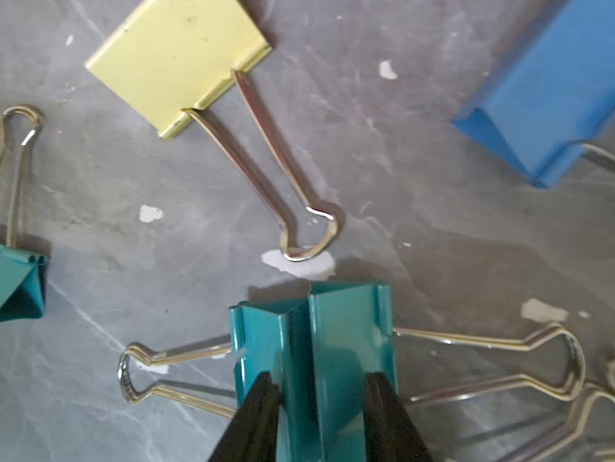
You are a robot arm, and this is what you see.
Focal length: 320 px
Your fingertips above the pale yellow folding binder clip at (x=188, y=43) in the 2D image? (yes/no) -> No.
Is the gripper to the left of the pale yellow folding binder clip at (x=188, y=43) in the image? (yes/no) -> No.
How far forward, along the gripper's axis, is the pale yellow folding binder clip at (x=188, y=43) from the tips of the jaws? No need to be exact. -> 6 centimeters along the approach axis.
